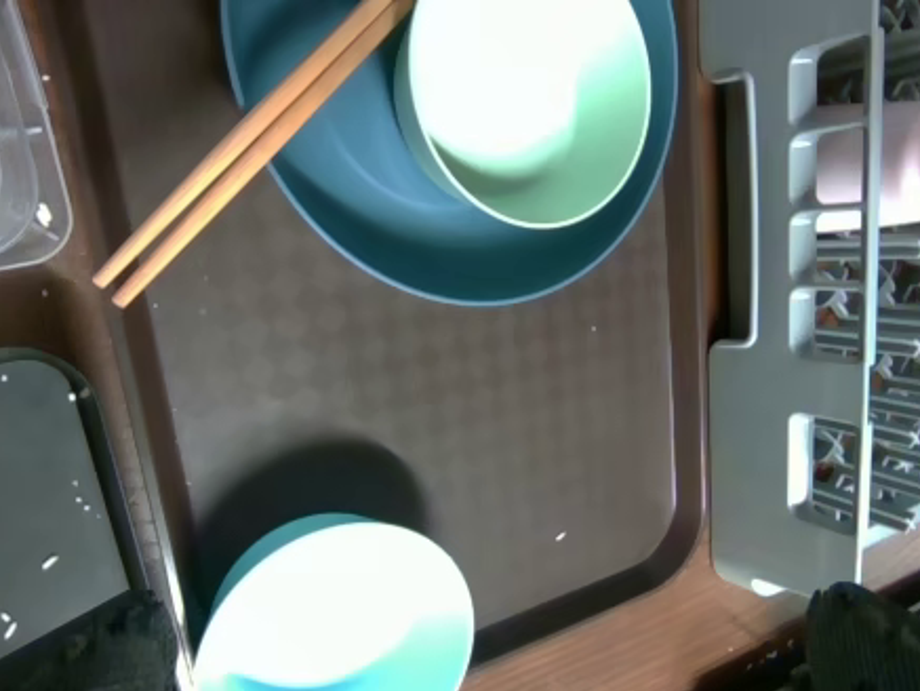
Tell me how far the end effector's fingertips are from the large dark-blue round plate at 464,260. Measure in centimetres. 24.0
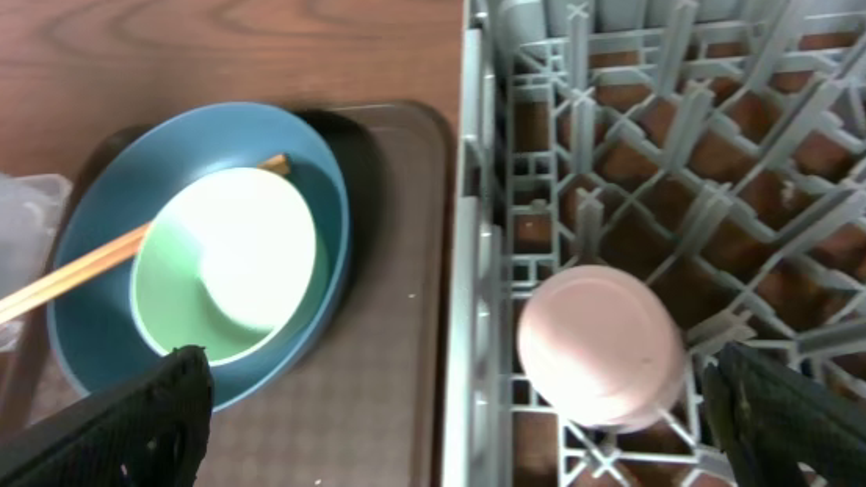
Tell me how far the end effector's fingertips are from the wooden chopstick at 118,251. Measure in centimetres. 30.9
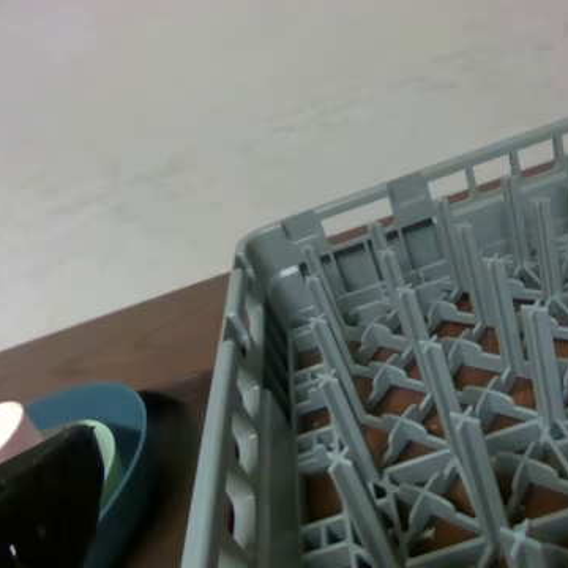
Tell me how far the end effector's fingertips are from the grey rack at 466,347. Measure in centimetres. 26.4
